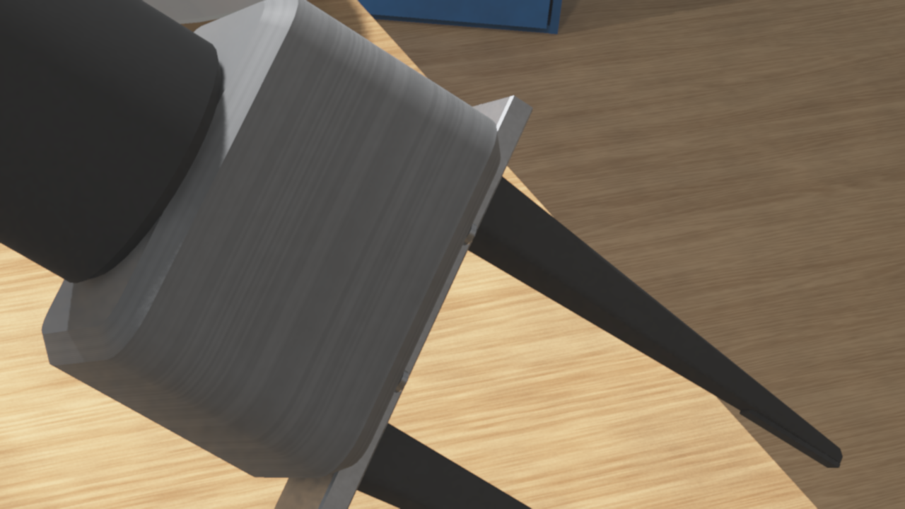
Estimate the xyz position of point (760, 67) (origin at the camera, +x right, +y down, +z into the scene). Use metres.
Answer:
(0.358, -0.217, 3.022)

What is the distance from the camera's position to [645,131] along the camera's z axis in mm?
2866

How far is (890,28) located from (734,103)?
0.309 metres

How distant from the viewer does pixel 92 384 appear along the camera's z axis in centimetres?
52.8

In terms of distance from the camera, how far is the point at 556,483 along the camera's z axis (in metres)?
0.818

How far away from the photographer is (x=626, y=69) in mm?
2985

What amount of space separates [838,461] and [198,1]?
53.3cm

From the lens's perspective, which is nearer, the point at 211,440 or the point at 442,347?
the point at 211,440

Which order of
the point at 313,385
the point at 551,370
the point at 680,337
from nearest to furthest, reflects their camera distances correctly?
the point at 313,385, the point at 680,337, the point at 551,370

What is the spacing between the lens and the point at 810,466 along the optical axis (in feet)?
7.751

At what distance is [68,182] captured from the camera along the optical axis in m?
0.491

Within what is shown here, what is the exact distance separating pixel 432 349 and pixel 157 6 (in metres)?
0.254

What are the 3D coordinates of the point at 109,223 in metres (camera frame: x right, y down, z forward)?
(-0.065, -0.006, 0.497)

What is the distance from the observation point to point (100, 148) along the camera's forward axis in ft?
1.609

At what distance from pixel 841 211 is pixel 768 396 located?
7.236ft

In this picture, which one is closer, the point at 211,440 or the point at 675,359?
the point at 211,440

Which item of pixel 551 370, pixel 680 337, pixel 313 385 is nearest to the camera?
pixel 313 385

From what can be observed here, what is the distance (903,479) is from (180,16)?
4.716 feet

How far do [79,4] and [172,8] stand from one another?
1.870 ft

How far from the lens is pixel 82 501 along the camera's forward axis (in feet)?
2.583

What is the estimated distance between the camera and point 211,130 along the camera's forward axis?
505mm

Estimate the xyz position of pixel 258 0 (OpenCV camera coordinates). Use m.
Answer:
(-0.079, -0.103, 1.053)
